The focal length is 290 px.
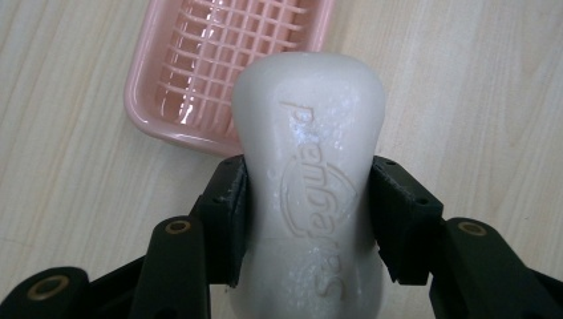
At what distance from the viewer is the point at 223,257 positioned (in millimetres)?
72

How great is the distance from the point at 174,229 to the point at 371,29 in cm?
15.8

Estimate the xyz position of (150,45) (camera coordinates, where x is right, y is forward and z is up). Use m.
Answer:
(-0.063, 0.137, 0.054)

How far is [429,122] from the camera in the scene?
16.9 cm

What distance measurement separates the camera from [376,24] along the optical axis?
0.170m

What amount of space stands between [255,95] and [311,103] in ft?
0.053

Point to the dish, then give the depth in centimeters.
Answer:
[226,60], 15.6 centimeters

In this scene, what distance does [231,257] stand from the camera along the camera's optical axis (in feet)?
0.237

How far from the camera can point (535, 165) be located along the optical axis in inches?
6.69

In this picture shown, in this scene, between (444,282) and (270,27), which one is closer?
(444,282)

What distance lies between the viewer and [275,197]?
0.260 ft

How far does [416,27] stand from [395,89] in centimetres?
4.0

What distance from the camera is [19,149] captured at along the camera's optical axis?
0.537 ft

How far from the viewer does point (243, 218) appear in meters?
0.083

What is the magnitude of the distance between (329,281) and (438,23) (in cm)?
17.0

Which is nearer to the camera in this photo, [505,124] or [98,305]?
[98,305]

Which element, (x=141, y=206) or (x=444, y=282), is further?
(x=141, y=206)

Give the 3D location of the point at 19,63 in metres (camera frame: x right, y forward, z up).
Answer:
(-0.151, 0.165, 0.056)
